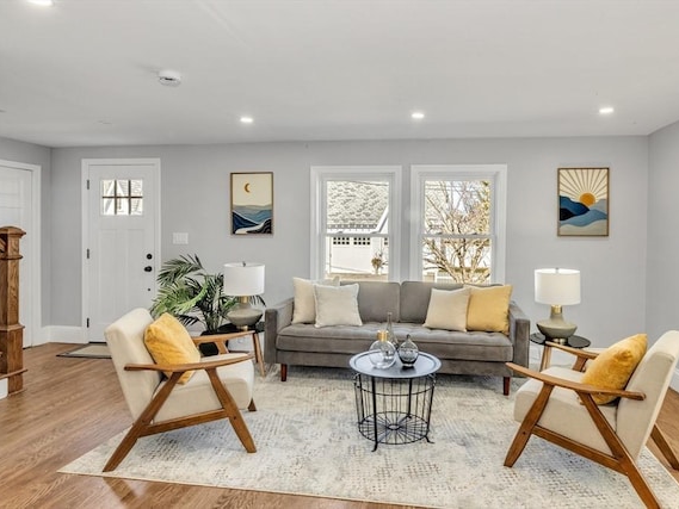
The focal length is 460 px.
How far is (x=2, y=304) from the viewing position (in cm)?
386

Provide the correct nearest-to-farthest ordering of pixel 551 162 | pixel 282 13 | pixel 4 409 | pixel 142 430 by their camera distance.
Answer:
1. pixel 282 13
2. pixel 142 430
3. pixel 4 409
4. pixel 551 162

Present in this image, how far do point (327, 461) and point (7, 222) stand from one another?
4.54 meters

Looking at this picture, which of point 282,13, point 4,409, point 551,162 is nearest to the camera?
point 282,13

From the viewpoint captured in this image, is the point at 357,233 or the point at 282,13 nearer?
the point at 282,13

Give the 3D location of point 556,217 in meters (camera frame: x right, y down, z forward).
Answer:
(2.21, -0.38, 4.60)

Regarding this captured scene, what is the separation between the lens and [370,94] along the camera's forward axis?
3279mm

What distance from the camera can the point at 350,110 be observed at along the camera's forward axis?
3.70m

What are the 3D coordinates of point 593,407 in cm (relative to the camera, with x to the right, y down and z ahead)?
(129, 77, 228)

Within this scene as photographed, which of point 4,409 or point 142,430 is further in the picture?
point 4,409

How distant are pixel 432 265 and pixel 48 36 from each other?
12.3ft

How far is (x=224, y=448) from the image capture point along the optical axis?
9.15 ft

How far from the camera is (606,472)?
8.17 ft

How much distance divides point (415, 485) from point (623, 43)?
100 inches

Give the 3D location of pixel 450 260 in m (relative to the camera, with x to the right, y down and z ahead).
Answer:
(1.20, 0.06, 4.89)

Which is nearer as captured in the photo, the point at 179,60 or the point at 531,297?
the point at 179,60

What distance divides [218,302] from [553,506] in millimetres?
3446

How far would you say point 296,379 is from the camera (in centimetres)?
409

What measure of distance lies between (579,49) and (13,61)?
10.6 feet

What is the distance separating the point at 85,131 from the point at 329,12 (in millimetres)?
3558

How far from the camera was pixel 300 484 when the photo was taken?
2399mm

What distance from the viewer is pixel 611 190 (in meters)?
4.50

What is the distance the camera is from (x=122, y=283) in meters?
5.39
